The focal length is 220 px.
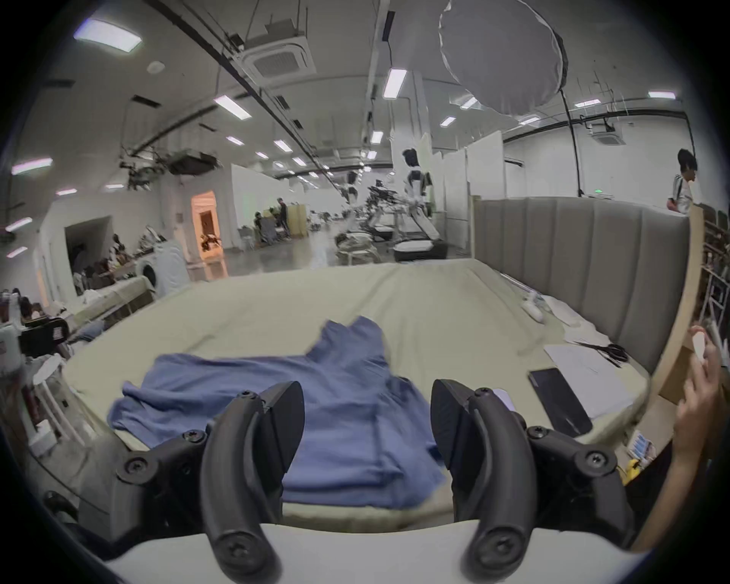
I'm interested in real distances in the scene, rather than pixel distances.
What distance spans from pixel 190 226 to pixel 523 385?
9155mm

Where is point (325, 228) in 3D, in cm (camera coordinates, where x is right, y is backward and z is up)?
(-149.5, -787.5, 242.7)

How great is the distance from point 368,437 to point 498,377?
0.848 feet

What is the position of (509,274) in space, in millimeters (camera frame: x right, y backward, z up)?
(644, -824, 79)

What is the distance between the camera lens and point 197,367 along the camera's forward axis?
389mm

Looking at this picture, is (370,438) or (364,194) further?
(364,194)

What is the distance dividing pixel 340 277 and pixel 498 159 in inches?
100.48

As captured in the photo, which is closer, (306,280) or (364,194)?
(306,280)

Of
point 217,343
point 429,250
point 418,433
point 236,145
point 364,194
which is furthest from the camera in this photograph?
point 236,145

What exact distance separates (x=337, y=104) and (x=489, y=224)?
7878mm

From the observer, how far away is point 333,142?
735.3 centimetres

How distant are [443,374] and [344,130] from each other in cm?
954.4

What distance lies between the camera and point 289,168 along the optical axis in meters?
7.391

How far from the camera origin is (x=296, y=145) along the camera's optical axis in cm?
701.5

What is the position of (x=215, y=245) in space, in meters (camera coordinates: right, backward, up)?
(-5.606, -6.765, 1.767)

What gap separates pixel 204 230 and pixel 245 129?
4324 millimetres

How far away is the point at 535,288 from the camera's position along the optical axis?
656 mm

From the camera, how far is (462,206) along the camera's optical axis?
10.834ft

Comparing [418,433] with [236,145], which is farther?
[236,145]

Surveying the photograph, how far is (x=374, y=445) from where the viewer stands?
0.245 m

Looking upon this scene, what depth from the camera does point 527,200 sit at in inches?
24.72

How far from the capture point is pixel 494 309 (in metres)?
0.579

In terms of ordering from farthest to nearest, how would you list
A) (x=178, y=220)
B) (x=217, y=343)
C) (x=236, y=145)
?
(x=236, y=145) > (x=178, y=220) > (x=217, y=343)
